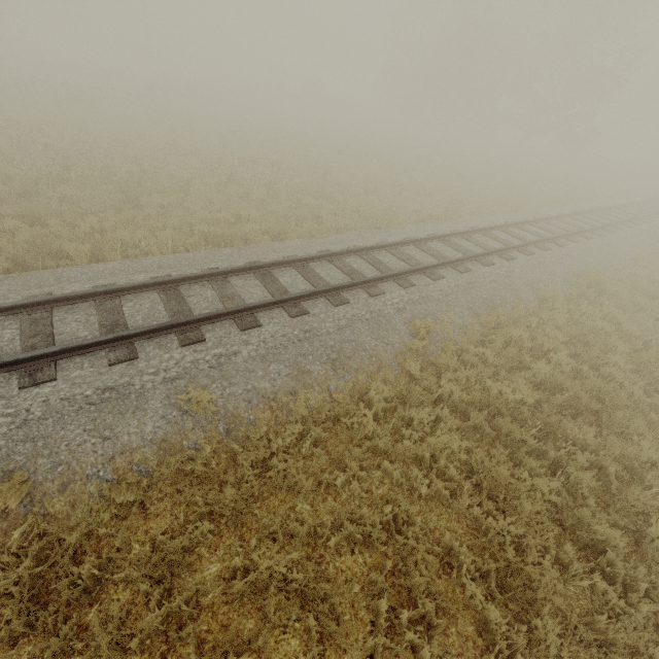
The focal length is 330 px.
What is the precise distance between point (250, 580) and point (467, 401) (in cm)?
438

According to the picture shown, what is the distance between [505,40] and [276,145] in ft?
84.7

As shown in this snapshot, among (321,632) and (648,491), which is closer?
(321,632)

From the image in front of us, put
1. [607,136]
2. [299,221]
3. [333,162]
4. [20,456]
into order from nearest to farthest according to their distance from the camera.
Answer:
1. [20,456]
2. [299,221]
3. [333,162]
4. [607,136]

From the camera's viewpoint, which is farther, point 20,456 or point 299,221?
point 299,221

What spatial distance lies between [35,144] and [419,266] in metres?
18.7

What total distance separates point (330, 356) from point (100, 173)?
1259 cm

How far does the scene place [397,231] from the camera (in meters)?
12.2

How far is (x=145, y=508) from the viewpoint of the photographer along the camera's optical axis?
14.0 feet

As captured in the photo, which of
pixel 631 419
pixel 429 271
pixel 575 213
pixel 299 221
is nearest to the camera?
pixel 631 419

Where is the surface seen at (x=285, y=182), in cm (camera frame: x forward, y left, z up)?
(1525, 203, 679)

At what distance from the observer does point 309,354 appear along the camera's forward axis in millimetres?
6238

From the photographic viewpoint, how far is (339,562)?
4.12 meters

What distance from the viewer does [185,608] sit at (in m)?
3.28

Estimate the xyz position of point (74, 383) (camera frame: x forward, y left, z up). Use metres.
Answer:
(4.86, 3.76, -0.80)

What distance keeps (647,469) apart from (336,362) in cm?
551

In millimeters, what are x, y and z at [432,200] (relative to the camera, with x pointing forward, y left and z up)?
(16797, -5275, 6588)

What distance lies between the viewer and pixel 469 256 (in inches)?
399

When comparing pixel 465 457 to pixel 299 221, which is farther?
pixel 299 221
